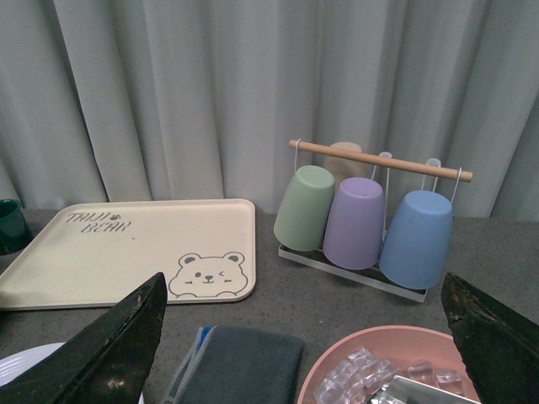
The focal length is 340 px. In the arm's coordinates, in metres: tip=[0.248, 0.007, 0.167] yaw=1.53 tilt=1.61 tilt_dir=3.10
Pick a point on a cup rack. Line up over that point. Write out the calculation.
Cup rack: at (355, 275)
Going straight down, the gripper lands: below the picture
Error right in the picture ≈ 0.108 m
Error up in the picture ≈ 0.309 m
Picture right, in the arm's axes = (cos(yaw), sin(yaw)) = (cos(1.53), sin(1.53)) = (0.041, 0.999)
Picture up, in the arm's axes = (-sin(yaw), cos(yaw)) = (-0.999, 0.041)
Move = error right × picture right + error up × picture up = 0.108 × (0.041, 0.999) + 0.309 × (-0.999, 0.041) = (-0.304, 0.121) m
New position = tip + move = (0.248, 0.007) + (-0.304, 0.121) = (-0.056, 0.128) m
Distance to move = √((-0.304)² + 0.121²) = 0.327 m
Lined up to begin with (within 0.02 m)? 0.327 ≥ 0.02, so no
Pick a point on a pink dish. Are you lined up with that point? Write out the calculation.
Pink dish: at (334, 360)
Going straight down, the gripper lands: below the picture
Error right in the picture ≈ 0.042 m
Error up in the picture ≈ 0.118 m
Picture right, in the arm's axes = (cos(yaw), sin(yaw)) = (cos(1.53), sin(1.53)) = (0.041, 0.999)
Picture up, in the arm's axes = (-sin(yaw), cos(yaw)) = (-0.999, 0.041)
Move = error right × picture right + error up × picture up = 0.042 × (0.041, 0.999) + 0.118 × (-0.999, 0.041) = (-0.116, 0.047) m
New position = tip + move = (0.248, 0.007) + (-0.116, 0.047) = (0.132, 0.054) m
Distance to move = √((-0.116)² + 0.047²) = 0.125 m
Lined up (within 0.02 m)? 0.125 ≥ 0.02, so no
